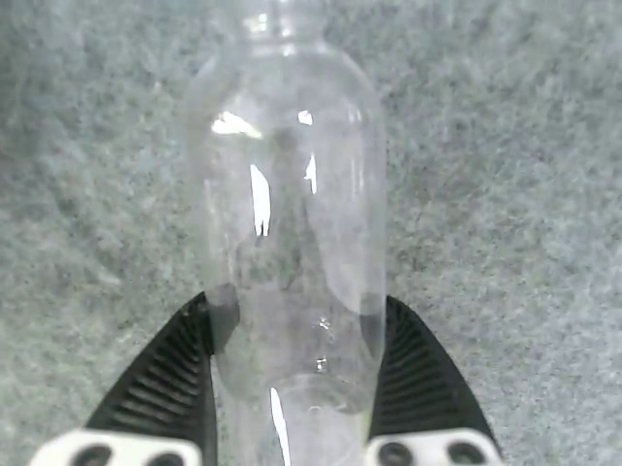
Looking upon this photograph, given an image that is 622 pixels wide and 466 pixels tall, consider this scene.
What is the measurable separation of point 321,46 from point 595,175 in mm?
82

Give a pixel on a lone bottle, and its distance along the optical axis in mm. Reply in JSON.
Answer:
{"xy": [287, 194], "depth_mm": 105}

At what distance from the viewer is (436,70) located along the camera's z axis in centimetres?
10.8

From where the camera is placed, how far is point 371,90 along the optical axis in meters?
0.109

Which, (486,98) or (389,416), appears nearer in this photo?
(389,416)

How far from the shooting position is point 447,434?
0.077 m

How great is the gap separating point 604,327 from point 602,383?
0.074 ft

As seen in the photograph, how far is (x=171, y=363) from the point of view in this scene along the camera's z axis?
0.305ft

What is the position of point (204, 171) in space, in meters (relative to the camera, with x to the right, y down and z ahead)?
(-0.029, -0.016, 0.109)

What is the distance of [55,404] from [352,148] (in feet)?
0.391

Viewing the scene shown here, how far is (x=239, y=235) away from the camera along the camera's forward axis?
11.0cm

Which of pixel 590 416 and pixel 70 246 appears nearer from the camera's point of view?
pixel 70 246

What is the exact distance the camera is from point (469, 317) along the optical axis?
13.5 cm

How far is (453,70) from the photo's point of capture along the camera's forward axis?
109mm

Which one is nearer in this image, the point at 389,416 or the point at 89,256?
the point at 389,416

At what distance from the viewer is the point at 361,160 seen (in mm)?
108

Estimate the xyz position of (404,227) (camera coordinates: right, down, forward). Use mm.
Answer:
(24, -2, 123)

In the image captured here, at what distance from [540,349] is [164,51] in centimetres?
13.8
